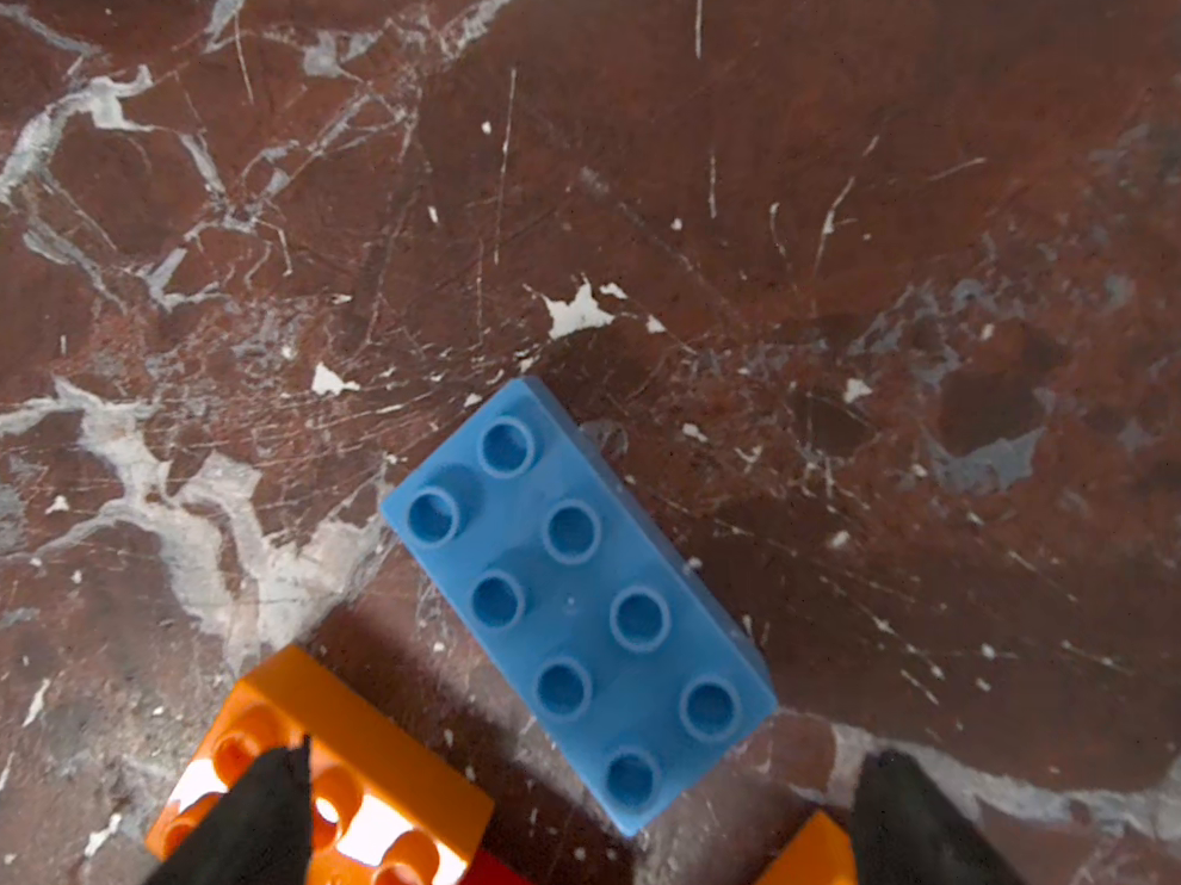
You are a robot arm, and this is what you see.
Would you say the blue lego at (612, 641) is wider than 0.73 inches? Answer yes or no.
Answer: Yes
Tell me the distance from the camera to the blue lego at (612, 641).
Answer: Around 5.0 inches
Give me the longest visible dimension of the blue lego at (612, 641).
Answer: Around 2.4 inches
